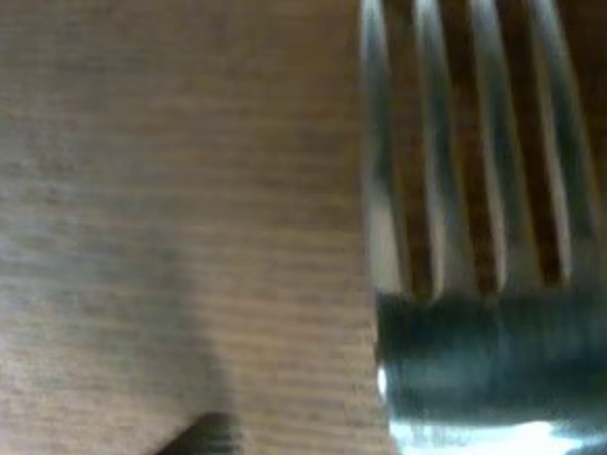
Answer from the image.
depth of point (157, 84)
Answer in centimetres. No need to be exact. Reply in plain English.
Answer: From the viewpoint of this photo, point (157, 84) is 8 centimetres away.
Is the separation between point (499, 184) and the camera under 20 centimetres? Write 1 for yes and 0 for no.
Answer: 1
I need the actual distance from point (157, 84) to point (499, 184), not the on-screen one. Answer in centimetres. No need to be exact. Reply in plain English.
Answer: The estimated distance from point (499, 184) to point (157, 84) is 4 centimetres.
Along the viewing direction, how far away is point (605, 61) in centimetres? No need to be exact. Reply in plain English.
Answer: Point (605, 61) has a depth from the camera of 7 centimetres.
